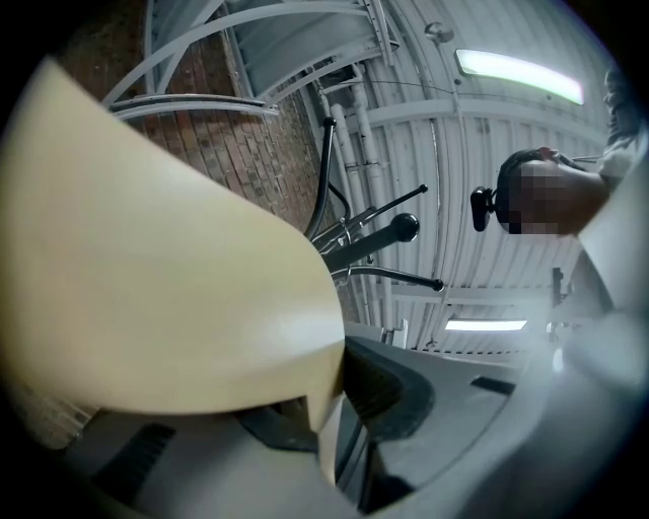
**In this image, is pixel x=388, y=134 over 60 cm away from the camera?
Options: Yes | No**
Yes

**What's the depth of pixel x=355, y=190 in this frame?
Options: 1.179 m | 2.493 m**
1.179 m

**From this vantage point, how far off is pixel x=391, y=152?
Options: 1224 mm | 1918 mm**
1224 mm

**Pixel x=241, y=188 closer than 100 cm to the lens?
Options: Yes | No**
Yes

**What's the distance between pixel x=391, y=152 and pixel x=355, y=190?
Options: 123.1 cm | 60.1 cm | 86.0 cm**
60.1 cm

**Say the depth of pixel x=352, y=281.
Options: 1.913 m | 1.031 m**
1.913 m

